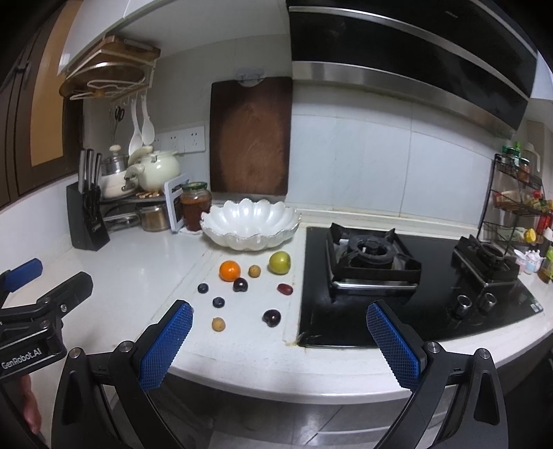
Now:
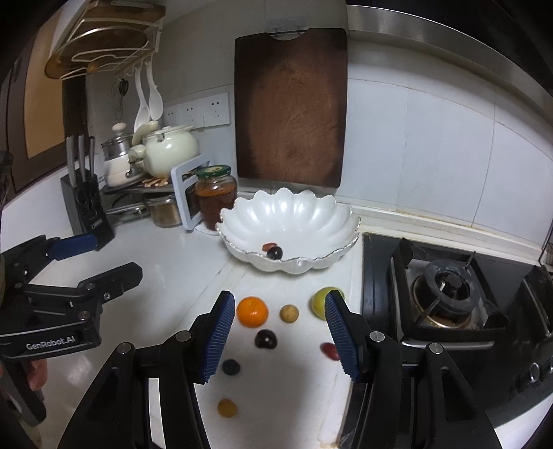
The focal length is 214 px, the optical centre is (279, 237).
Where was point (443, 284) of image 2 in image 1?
[364, 248]
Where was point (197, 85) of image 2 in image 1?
[180, 118]
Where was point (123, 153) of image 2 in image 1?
[118, 170]
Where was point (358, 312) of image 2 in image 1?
[302, 269]
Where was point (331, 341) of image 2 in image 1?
[285, 283]
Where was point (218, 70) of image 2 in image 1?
[197, 107]
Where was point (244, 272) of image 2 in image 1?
[221, 253]
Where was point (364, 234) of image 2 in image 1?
[307, 227]
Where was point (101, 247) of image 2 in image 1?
[98, 249]
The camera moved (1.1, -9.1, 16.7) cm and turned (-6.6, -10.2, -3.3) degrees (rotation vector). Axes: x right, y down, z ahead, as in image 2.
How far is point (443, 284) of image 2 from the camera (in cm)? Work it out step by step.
Same point in image 1: (364, 248)
Lens distortion: too large to triangulate
Depth ≈ 26.9 cm
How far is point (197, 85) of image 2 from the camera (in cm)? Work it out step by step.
Same point in image 1: (180, 118)
Lens distortion: too large to triangulate
Depth ≈ 46.1 cm
